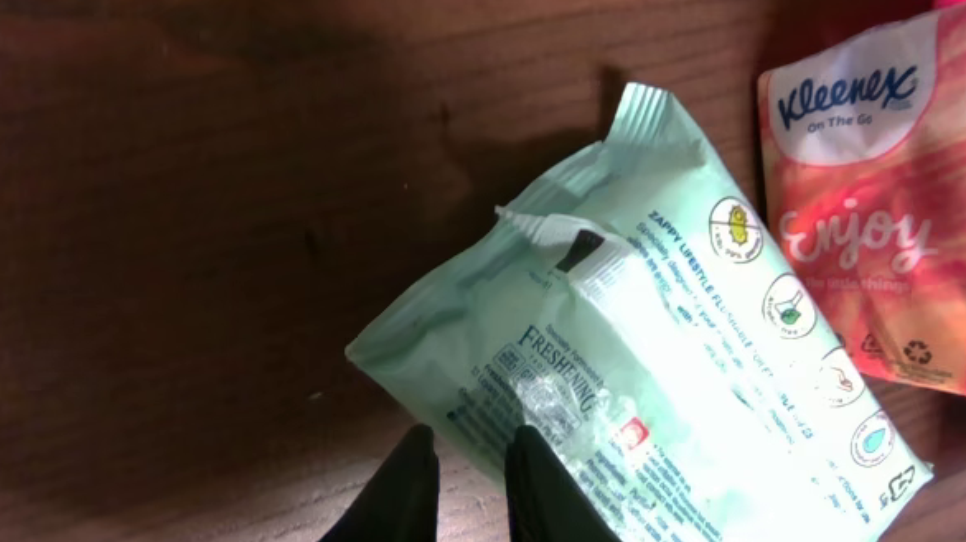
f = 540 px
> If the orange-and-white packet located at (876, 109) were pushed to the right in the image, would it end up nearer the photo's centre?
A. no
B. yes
A
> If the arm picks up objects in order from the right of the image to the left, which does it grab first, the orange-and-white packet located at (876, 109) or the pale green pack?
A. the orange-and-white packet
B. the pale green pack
A
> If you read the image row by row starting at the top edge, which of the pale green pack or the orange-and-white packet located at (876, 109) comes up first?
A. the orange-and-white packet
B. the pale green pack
A
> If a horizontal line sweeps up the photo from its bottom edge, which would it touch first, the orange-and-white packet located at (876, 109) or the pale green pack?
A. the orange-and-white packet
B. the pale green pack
B
